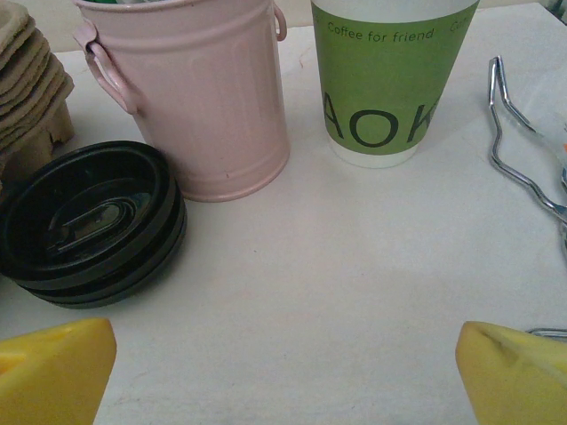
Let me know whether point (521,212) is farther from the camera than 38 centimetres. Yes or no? no
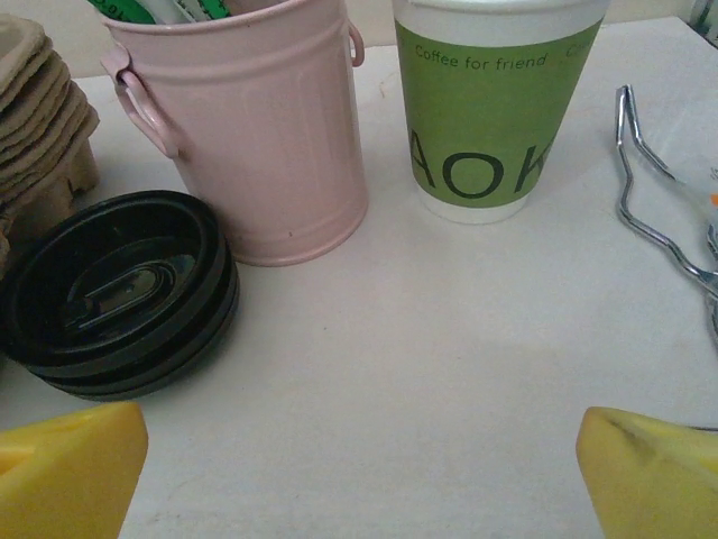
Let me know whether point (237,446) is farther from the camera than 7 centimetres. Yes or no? yes
